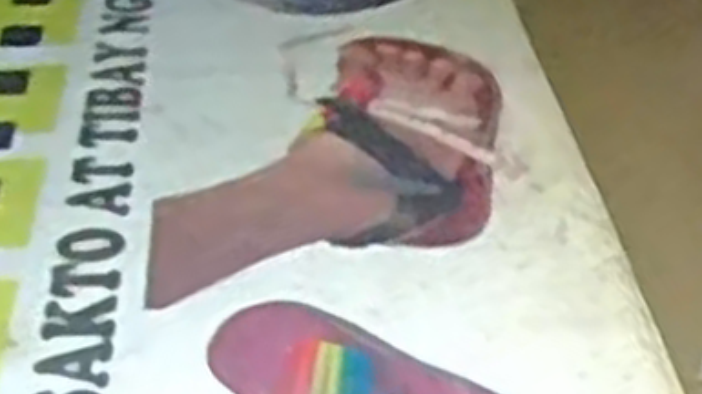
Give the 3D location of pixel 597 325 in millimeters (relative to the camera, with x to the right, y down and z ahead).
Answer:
(110, 58, 624)

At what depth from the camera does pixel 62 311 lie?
0.632 metres

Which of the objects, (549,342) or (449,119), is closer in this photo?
(549,342)

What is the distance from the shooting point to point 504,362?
59.8 cm

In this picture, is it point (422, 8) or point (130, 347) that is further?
point (422, 8)

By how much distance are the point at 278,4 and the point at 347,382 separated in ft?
1.412

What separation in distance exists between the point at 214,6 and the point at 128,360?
404 mm

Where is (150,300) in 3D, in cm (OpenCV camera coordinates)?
(-9.3, 4.8, 64.4)

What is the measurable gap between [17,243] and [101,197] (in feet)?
0.183

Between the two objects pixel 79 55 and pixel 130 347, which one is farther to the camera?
pixel 79 55

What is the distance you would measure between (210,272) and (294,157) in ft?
0.392

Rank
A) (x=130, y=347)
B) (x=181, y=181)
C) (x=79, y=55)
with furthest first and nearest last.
(x=79, y=55) → (x=181, y=181) → (x=130, y=347)

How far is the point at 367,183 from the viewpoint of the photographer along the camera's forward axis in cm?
73.9

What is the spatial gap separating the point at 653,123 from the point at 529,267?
191 millimetres

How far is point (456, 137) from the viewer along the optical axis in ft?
2.573

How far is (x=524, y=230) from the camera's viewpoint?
696mm

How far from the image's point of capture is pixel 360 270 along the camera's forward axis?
663mm

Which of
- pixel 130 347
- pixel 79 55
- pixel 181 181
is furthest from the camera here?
pixel 79 55

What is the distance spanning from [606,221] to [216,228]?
198 millimetres

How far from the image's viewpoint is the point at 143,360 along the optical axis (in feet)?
1.976

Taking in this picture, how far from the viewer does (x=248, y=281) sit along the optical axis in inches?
25.74

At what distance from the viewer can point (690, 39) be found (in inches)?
35.46

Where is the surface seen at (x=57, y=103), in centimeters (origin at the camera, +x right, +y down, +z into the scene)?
(-17.2, -5.5, 81.7)
